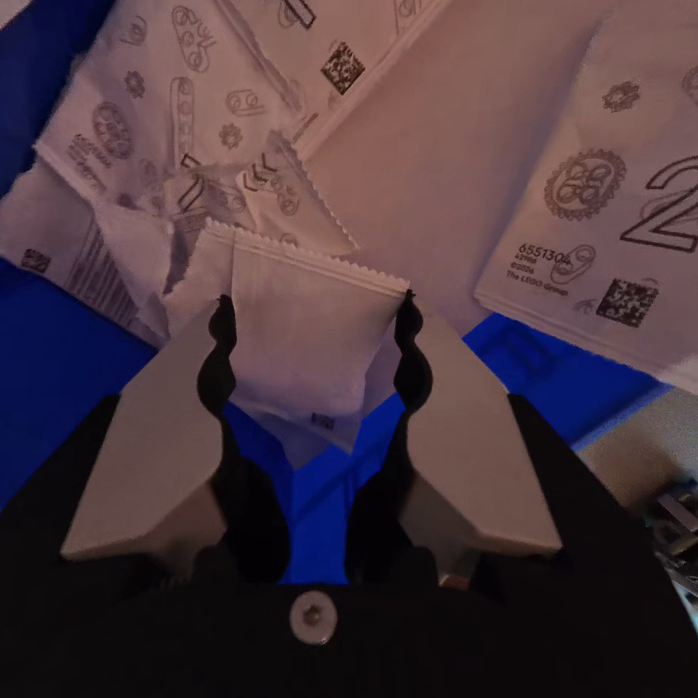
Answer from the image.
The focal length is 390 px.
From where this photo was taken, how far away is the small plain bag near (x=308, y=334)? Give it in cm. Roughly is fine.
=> About 16cm
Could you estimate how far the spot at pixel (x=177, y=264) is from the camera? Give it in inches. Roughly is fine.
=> About 6in
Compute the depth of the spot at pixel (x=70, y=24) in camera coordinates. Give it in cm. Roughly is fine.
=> About 12cm
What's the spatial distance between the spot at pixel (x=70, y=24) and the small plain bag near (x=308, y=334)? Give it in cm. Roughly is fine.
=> About 13cm
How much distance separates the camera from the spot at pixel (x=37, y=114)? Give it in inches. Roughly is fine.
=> About 6in
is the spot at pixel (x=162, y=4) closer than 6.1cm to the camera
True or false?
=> False
